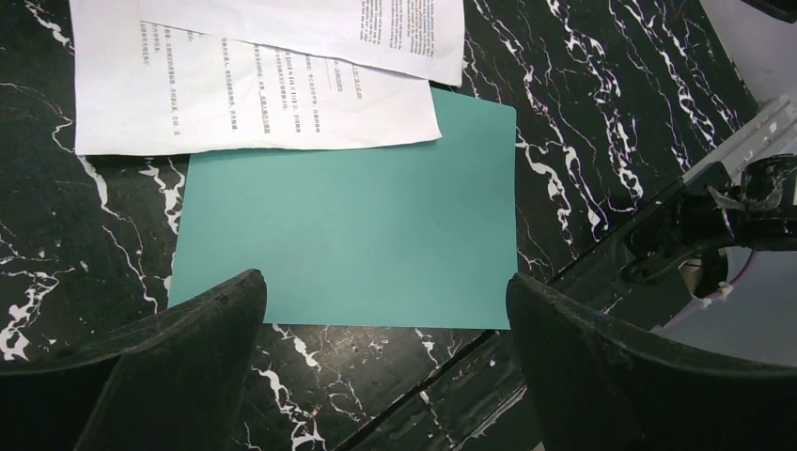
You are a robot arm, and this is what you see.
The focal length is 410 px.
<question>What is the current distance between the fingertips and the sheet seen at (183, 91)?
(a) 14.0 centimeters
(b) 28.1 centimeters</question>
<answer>(b) 28.1 centimeters</answer>
